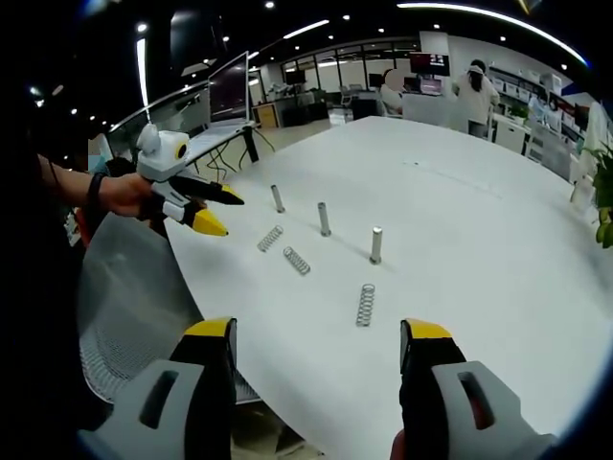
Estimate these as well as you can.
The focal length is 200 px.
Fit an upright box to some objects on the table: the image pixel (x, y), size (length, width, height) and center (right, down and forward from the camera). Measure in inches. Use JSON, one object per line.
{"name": "silver metal pin", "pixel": [375, 256], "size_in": [0.6, 0.3, 2.2], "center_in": [3.5, 0.9, 9.9]}

